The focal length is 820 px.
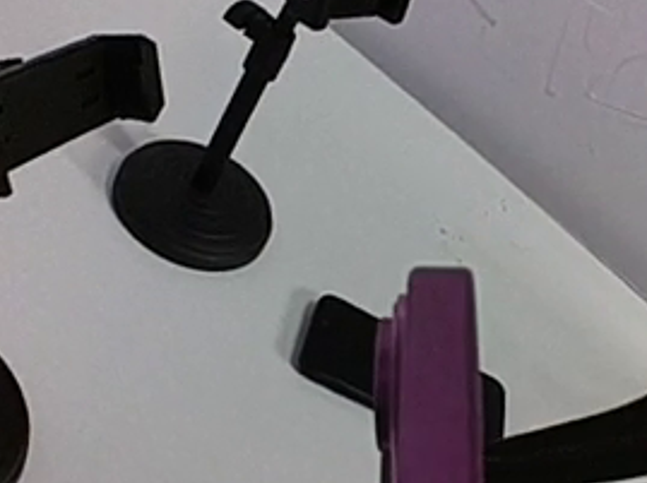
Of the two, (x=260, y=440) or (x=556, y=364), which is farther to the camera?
(x=556, y=364)

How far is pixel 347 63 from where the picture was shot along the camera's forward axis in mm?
820

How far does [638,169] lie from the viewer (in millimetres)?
764

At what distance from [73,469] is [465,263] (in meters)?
0.379

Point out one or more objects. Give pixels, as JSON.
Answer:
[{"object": "purple-edged phone", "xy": [434, 457]}]

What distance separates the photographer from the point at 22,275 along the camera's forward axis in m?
0.453

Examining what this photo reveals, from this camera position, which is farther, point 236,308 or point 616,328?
point 616,328

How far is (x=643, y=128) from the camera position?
2.462ft

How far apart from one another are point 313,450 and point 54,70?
0.962 ft

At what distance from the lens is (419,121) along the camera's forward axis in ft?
2.635

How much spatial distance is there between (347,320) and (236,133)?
0.141 m

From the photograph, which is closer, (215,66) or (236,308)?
(236,308)

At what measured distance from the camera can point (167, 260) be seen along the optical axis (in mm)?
515

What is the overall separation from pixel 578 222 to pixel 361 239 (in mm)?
304

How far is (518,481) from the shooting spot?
13.4cm

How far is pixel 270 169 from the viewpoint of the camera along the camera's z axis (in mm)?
631

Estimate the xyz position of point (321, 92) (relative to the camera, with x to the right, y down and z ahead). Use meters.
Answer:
(-0.003, -0.138, 0.755)

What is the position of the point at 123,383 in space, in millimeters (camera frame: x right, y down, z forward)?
(-109, 76, 434)
